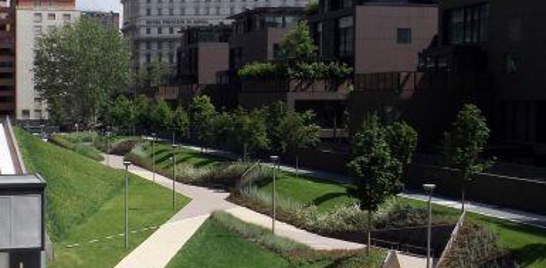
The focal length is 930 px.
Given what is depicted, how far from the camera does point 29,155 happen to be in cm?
6583

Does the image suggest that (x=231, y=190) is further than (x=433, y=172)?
Yes

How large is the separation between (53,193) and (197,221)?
10.0 metres

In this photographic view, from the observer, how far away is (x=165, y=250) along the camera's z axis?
4401cm

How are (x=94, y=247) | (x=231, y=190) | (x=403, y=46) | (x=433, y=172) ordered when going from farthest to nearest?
1. (x=403, y=46)
2. (x=231, y=190)
3. (x=433, y=172)
4. (x=94, y=247)

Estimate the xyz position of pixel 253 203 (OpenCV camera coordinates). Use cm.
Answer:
(-128, 439, 5899)

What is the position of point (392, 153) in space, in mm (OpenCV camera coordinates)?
(5742, 962, 45737)

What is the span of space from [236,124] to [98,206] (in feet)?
61.2

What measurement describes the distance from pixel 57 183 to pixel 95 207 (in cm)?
354

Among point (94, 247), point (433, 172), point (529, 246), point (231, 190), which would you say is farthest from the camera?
point (231, 190)

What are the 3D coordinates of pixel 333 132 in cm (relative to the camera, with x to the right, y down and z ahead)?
(504, -12, 7842)

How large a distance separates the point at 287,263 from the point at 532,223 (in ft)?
36.8

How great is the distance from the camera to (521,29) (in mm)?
57697

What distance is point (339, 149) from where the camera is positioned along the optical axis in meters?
67.6

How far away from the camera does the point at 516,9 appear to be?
58052 millimetres

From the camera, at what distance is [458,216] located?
44522mm

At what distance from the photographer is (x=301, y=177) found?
2522 inches

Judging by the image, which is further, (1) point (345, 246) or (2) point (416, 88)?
(2) point (416, 88)

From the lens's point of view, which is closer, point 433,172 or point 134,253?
point 134,253

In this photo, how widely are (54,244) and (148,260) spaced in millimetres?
6097

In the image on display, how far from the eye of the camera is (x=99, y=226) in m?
51.5

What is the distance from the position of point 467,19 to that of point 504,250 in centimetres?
2944

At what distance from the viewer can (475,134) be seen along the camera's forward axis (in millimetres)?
46806
